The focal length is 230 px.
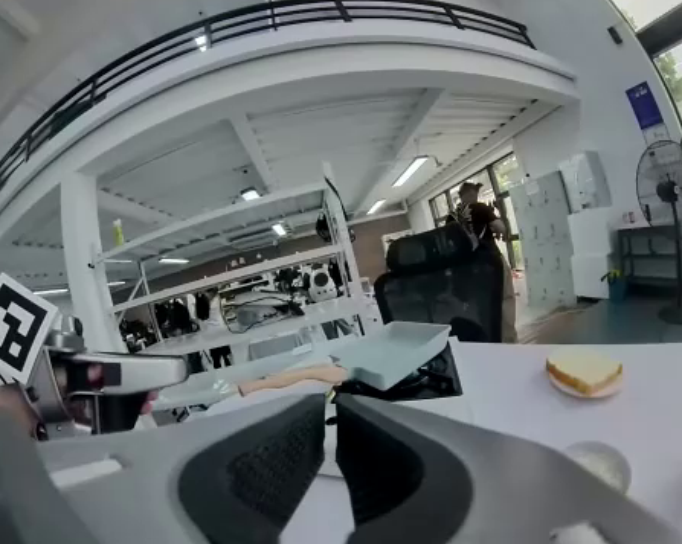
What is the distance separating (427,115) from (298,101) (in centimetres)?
137.9

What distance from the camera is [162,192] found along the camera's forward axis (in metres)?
2.550

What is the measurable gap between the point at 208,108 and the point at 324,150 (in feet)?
5.914

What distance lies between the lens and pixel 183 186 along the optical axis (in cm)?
263.1

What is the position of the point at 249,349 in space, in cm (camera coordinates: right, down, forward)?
(-105.4, 89.6, 245.2)

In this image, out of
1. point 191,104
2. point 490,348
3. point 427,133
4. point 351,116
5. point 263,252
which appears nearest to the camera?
point 490,348

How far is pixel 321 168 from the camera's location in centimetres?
340.4

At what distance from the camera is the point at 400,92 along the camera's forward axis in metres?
2.012

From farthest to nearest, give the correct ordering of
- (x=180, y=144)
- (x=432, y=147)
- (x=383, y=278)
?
(x=432, y=147)
(x=180, y=144)
(x=383, y=278)

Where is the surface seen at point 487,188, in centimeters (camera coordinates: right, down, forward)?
(295.2, -170.6, 412.8)

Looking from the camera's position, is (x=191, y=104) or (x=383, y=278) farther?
(x=191, y=104)

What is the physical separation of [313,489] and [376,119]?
121.31 inches

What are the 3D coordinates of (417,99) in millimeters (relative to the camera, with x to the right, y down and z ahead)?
(850, -1899, 2171)

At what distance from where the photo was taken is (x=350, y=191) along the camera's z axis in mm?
4162

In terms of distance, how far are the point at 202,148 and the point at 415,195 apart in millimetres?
4079

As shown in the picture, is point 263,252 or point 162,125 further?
point 263,252

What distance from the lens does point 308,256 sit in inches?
54.67

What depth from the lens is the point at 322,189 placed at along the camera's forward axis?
1.435m

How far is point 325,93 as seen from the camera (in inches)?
60.74

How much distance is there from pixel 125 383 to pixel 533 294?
4.190 metres

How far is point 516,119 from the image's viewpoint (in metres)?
2.709

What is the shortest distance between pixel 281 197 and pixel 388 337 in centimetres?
119.1

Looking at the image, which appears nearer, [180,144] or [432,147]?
[180,144]
